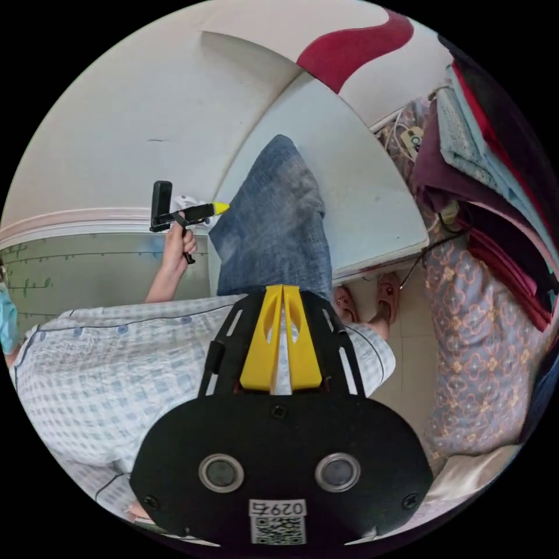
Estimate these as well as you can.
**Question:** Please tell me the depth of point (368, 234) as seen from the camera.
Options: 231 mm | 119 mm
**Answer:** 231 mm

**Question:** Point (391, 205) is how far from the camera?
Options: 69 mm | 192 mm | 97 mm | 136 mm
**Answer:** 192 mm

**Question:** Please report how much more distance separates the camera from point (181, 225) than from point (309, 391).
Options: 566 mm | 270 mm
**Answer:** 270 mm

